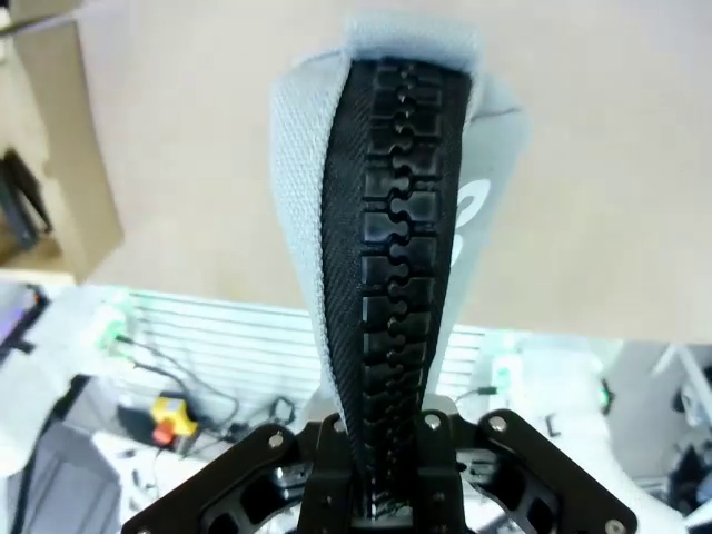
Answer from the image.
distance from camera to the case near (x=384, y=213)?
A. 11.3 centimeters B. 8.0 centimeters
B
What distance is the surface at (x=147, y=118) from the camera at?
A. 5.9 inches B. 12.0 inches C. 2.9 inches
B
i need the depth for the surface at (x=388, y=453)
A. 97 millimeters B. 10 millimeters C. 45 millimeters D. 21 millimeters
A
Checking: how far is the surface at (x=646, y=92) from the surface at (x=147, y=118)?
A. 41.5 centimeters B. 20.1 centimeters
A
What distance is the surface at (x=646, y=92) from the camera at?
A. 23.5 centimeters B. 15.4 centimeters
A
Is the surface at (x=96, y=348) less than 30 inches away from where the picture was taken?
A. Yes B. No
A
